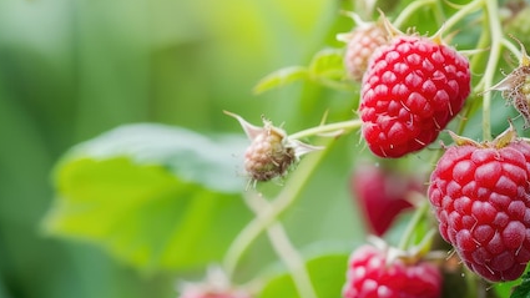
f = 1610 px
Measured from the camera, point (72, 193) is 0.424 m away.
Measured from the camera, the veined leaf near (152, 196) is 0.441 m away.
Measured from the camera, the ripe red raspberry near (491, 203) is 0.267 m away.
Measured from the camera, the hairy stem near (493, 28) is 0.289 m away.
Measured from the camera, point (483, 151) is 0.273 m away.
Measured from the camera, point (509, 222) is 0.266 m away.
